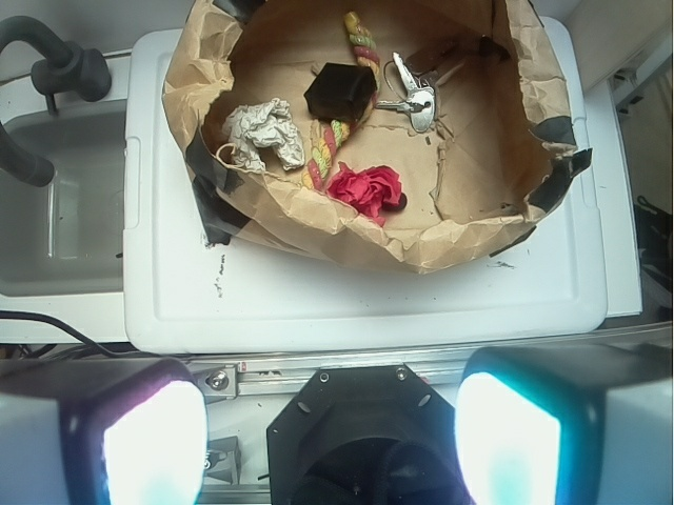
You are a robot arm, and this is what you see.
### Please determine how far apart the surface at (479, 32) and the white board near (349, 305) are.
0.233 metres

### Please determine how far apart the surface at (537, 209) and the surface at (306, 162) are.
0.177 metres

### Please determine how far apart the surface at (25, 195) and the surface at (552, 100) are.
0.440 metres

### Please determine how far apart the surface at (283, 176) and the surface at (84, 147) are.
0.199 metres

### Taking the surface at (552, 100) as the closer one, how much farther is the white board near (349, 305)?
0.093 metres

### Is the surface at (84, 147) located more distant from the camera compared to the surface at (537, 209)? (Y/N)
Y

